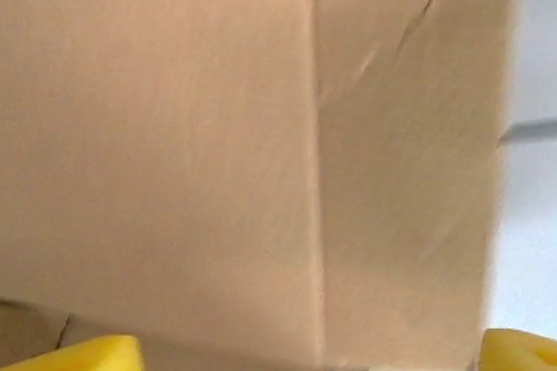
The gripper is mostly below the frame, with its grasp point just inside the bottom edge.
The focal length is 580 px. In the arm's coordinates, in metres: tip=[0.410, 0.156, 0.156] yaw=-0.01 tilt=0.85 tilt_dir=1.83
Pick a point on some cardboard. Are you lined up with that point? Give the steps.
Cardboard: at (166, 63)
Where the gripper would land, going straight down: (389, 361)
Offset right in the image ≈ -0.047 m
Offset up in the image ≈ 0.078 m
Image right, in the arm's axes = (cos(yaw), sin(yaw)) = (cos(-0.01), sin(-0.01)) = (1.000, -0.010)
Image up, in the arm's axes = (-sin(yaw), cos(yaw)) = (0.010, 1.000)
Move = offset right * image right + offset up * image up = -0.047 * (1.000, -0.010) + 0.078 * (0.010, 1.000) = (-0.046, 0.078) m
Target = tip + move = (0.410, 0.156) + (-0.046, 0.078) = (0.364, 0.234) m
Distance to move = sqrt((-0.046)^2 + 0.078^2) = 0.091 m
Lined up (within 0.02 m)? 0.091 >= 0.02, so no
